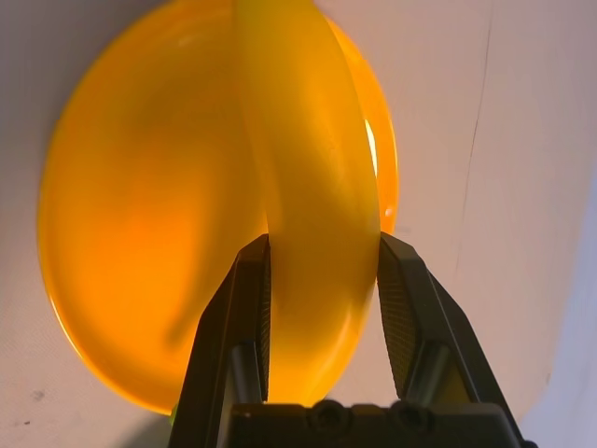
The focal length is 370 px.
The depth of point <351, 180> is 10.8 centimetres.
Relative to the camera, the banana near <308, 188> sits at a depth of 10.7 centimetres.
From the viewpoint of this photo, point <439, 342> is 8.1 centimetres away.
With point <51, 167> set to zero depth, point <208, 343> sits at -4.1 centimetres.
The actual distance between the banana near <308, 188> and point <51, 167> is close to 8.6 centimetres.
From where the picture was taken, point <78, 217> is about 12.9 centimetres away.
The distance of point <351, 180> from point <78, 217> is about 9.6 centimetres.
